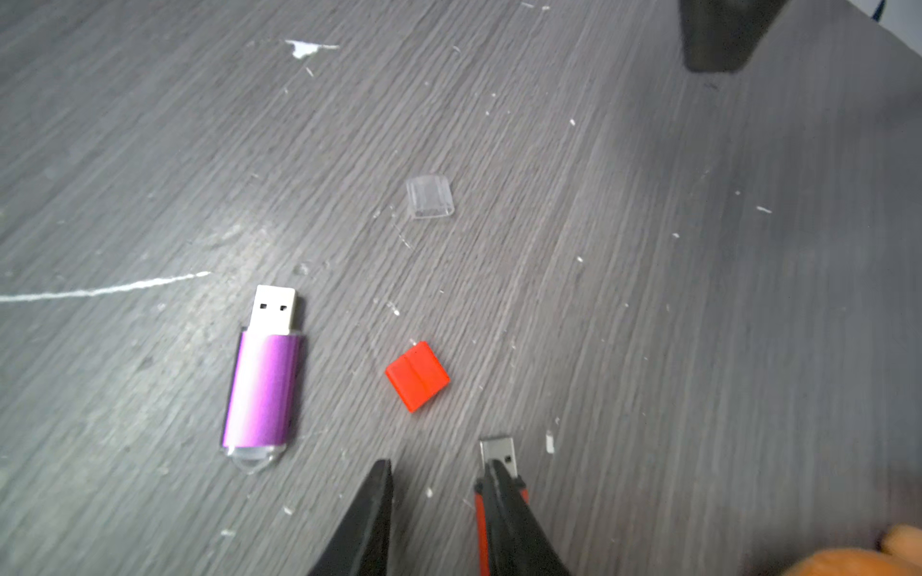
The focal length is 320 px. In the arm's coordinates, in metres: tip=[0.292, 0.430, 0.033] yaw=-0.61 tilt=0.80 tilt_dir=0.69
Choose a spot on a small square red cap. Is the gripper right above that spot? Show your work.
Small square red cap: at (417, 375)
Spot straight below the gripper: (434, 464)
Gap right in the image ≈ -0.008 m
Gap up in the image ≈ 0.027 m
Image right, in the arm's axes = (cos(yaw), sin(yaw)) = (cos(-0.61), sin(-0.61)) = (0.820, -0.573)
Image up, in the arm's axes = (-sin(yaw), cos(yaw)) = (0.573, 0.820)
Move = gap right × image right + gap up × image up = -0.008 × (0.820, -0.573) + 0.027 × (0.573, 0.820) = (0.009, 0.027) m
Goal = tip + move = (0.292, 0.430) + (0.009, 0.027) = (0.301, 0.457) m
Distance to move = √(0.009² + 0.027²) = 0.028 m
Lined up (within 0.02 m)? 0.028 ≥ 0.02, so no
